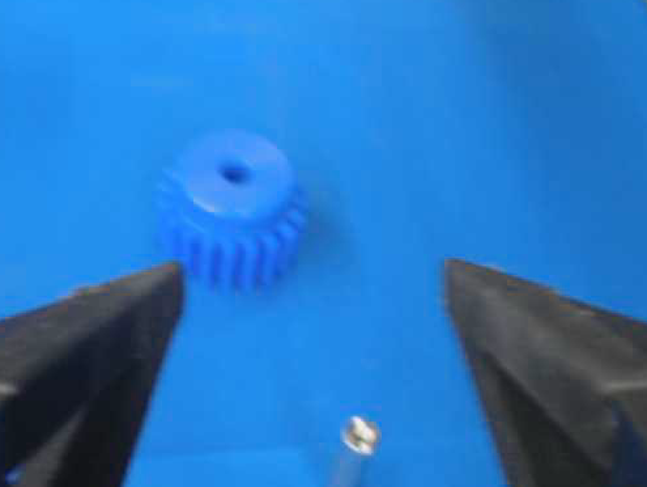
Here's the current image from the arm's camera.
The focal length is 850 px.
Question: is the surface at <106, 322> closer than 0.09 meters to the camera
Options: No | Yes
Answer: No

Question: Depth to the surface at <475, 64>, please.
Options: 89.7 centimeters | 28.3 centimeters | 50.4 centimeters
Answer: 50.4 centimeters

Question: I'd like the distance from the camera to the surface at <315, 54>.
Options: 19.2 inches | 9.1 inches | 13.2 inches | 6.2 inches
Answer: 19.2 inches

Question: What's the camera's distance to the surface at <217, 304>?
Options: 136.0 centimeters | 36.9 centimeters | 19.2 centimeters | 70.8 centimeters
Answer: 36.9 centimeters

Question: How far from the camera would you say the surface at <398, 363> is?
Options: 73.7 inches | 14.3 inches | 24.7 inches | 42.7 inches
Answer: 14.3 inches

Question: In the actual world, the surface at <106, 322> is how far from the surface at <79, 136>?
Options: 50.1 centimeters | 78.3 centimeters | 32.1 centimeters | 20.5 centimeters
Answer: 32.1 centimeters

